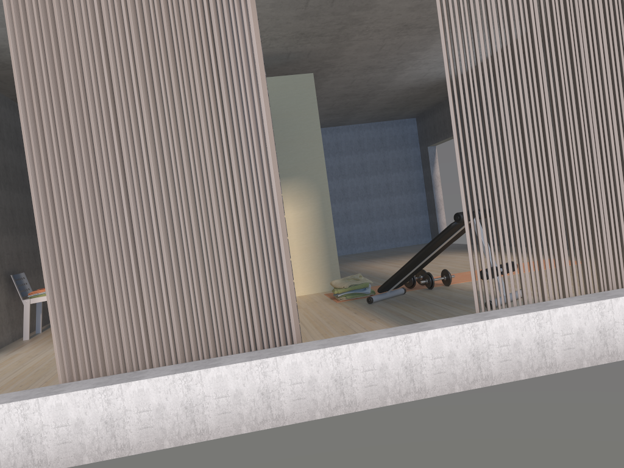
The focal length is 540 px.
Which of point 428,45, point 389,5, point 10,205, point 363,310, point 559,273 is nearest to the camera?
point 559,273

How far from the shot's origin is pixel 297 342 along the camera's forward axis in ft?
8.61

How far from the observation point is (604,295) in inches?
108

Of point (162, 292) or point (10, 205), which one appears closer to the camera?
point (162, 292)

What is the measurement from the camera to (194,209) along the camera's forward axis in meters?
2.56

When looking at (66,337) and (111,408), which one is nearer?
(111,408)

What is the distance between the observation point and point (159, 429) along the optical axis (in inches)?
91.4

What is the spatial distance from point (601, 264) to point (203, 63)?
230 centimetres

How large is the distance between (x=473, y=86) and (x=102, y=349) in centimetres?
817

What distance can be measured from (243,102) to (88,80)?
0.71 meters

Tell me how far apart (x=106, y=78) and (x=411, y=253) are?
315 inches

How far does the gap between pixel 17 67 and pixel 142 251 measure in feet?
3.25

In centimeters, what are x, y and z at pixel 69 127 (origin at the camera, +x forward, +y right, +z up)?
(247, -111, 49)

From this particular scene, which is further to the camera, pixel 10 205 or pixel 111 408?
pixel 10 205

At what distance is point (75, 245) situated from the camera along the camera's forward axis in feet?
8.07

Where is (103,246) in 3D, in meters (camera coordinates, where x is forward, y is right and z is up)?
(2.48, -0.95, -0.06)

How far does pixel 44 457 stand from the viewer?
2248mm

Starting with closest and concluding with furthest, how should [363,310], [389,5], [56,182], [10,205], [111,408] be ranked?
[111,408] < [56,182] < [363,310] < [389,5] < [10,205]

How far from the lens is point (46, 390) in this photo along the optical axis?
2353mm

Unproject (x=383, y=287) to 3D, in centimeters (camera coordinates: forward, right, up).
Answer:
(494, 65, -49)

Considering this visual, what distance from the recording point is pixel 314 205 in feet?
20.4

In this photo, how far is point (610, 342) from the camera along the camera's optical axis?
2.66 metres

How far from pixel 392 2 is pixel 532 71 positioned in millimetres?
2656
